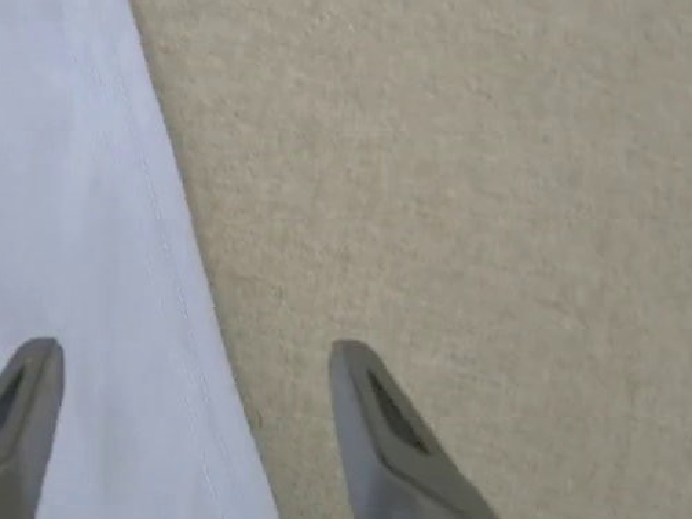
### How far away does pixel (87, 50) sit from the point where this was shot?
0.203 m

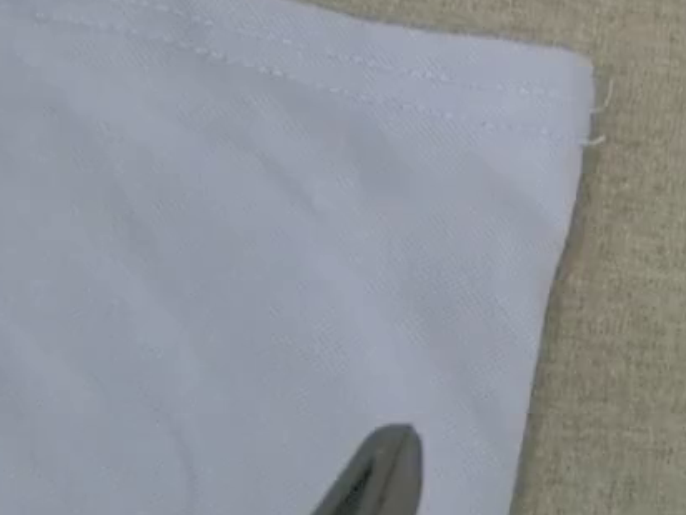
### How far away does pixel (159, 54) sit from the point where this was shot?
0.185 m

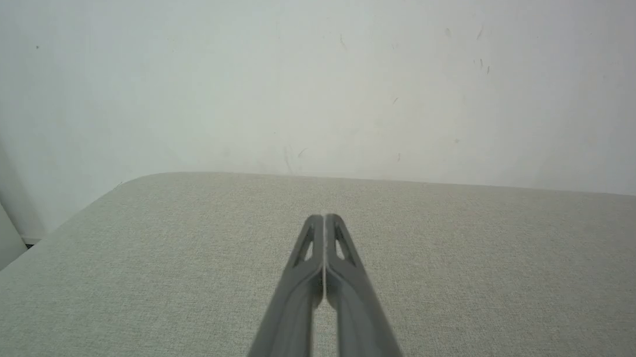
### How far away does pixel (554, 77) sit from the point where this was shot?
0.542 m

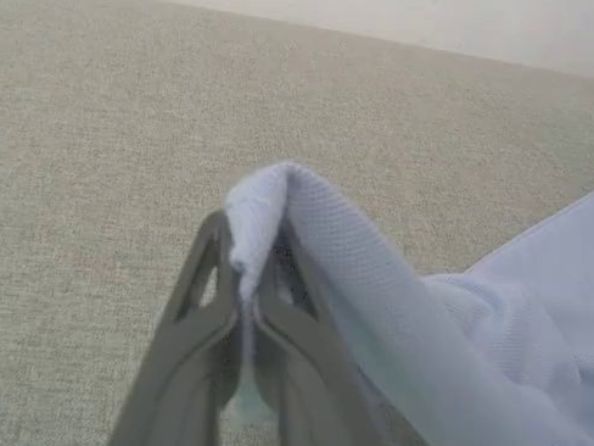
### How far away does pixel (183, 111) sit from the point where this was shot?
0.318 m

